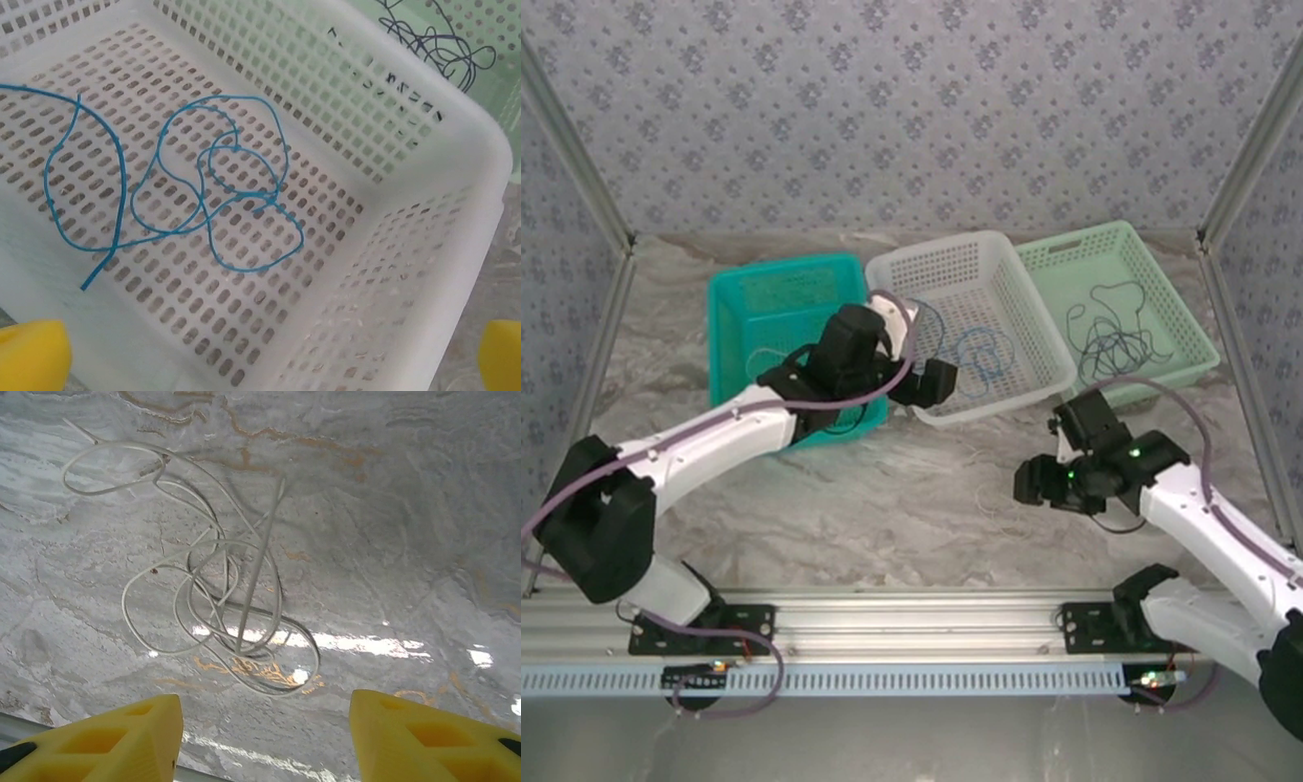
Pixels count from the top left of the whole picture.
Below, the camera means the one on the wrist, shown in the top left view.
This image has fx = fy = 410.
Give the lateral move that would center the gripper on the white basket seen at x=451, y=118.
0.120 m to the right, more or less.
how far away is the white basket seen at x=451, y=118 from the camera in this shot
Depth: 0.274 m.
